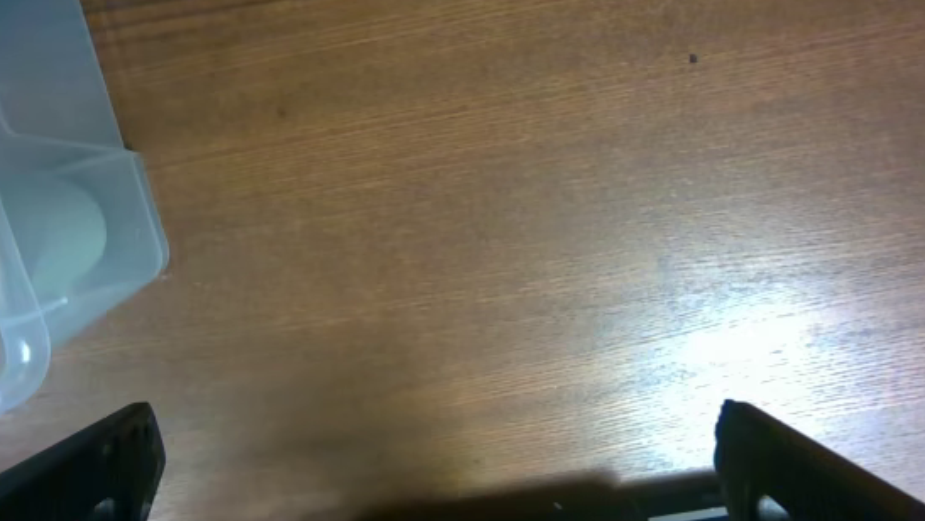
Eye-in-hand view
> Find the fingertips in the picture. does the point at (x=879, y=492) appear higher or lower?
Lower
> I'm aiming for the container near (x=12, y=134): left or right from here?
Left
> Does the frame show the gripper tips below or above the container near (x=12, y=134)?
Below
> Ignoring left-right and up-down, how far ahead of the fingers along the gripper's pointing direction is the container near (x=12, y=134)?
22.1 cm
